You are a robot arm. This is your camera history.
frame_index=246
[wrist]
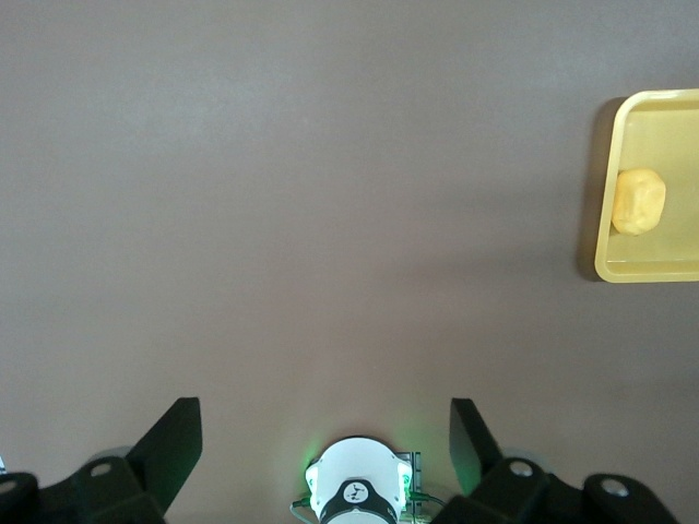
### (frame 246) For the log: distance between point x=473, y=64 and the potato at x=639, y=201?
approximately 0.287 m

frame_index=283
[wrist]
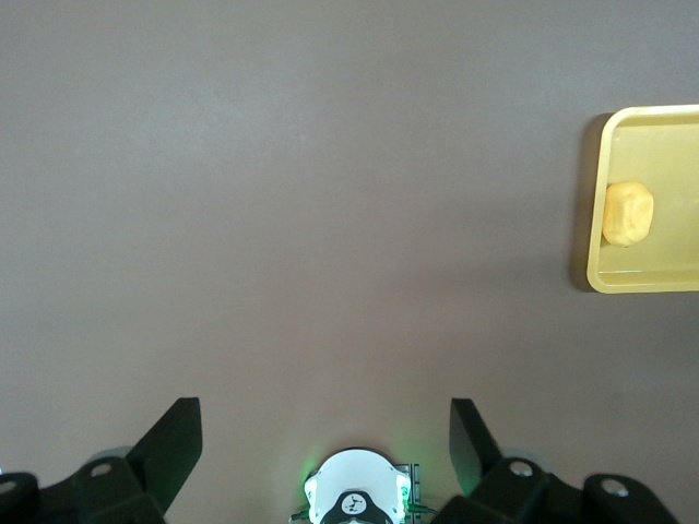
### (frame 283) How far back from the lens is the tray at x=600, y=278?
approximately 0.626 m

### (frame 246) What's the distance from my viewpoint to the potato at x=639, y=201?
approximately 0.562 m

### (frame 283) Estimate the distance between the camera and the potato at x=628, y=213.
approximately 0.576 m

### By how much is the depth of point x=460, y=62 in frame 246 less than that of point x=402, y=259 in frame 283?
0.085 m

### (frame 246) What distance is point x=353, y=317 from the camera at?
approximately 0.663 m

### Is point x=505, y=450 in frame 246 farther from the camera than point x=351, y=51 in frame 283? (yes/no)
yes

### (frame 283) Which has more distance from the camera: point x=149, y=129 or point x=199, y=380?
point x=199, y=380

